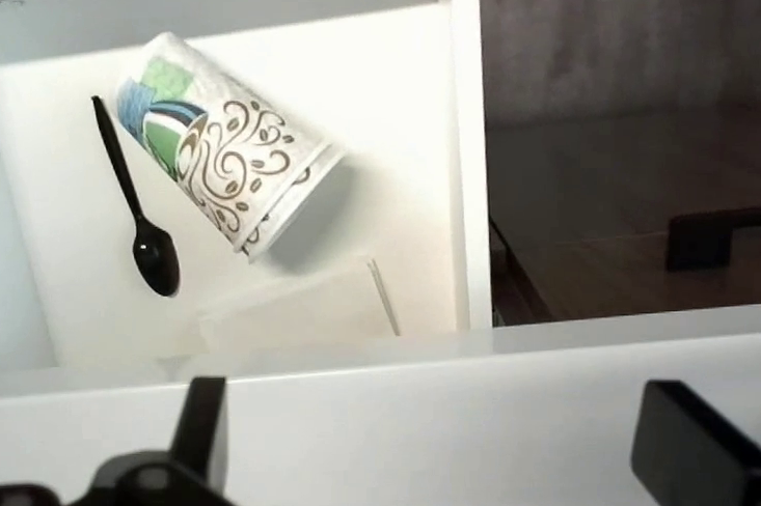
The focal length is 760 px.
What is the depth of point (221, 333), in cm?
53.0
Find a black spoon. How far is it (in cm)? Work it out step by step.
Pixel: (154, 246)
Opposite edges: (108, 115), (169, 296)
Apparent size = sqrt((169 - 108)^2 + (296 - 115)^2) = 191 px
Physical size ≈ 12.7 cm
Distance = focal length * physical size / apparent size = 760 * 12.7 / 191 = 50.5 cm
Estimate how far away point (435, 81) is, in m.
0.470
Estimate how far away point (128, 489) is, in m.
0.113
